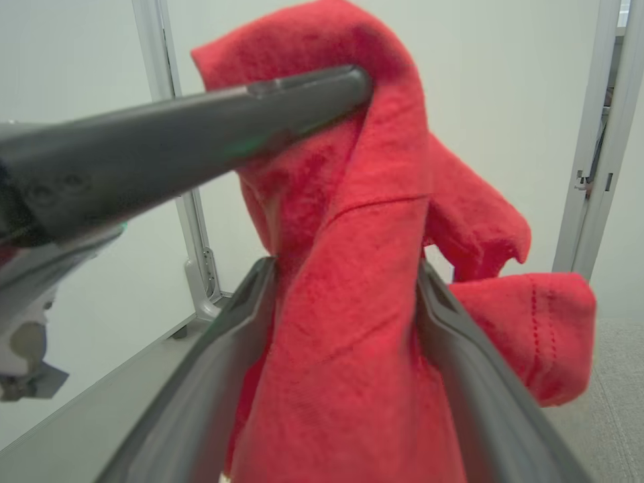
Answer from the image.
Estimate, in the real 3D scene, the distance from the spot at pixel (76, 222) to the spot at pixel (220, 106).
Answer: About 35 mm apart.
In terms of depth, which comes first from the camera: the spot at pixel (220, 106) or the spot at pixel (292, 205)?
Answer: Looks like the spot at pixel (220, 106).
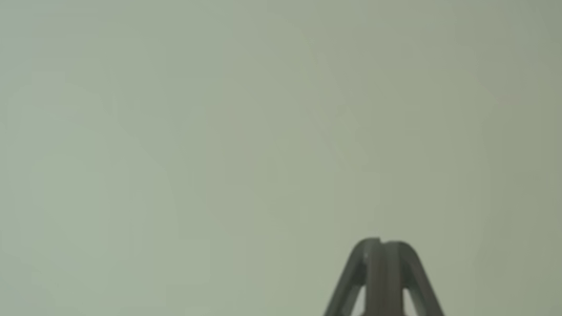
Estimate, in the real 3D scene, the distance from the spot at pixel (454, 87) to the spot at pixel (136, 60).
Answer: About 451 mm apart.
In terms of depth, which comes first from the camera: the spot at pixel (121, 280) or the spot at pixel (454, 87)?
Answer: Looks like the spot at pixel (454, 87).
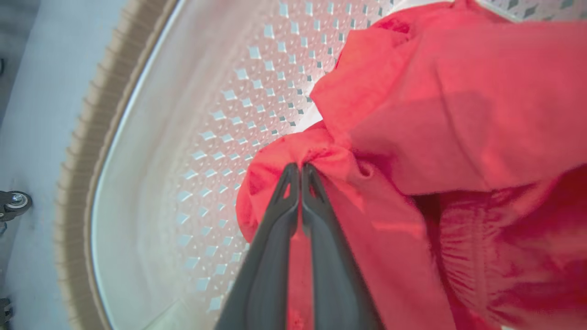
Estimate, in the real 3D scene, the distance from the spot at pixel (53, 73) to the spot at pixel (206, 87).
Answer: About 336 mm apart.
